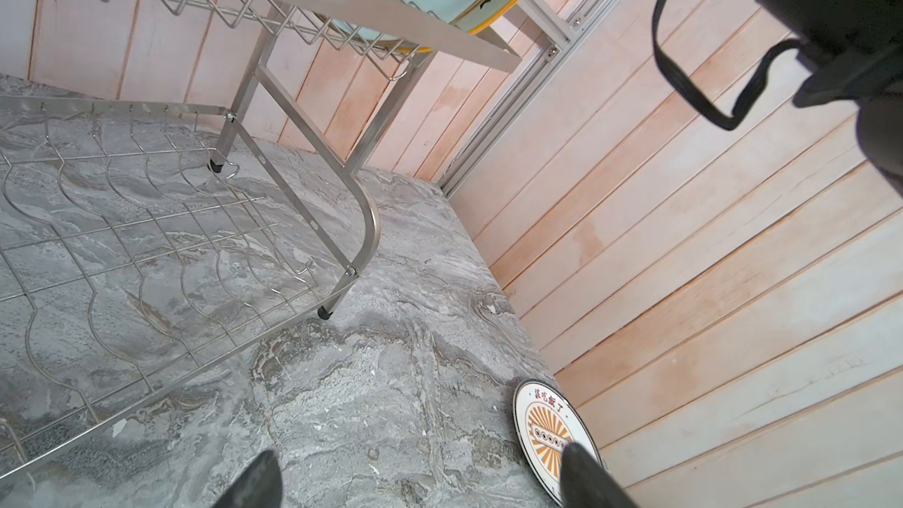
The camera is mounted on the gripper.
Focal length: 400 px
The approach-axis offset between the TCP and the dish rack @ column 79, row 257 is 235 millimetres.
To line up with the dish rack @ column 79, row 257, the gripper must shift left.
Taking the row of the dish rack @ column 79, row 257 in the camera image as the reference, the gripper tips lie below it.
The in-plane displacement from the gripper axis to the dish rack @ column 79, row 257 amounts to 294 millimetres left and 80 millimetres down.
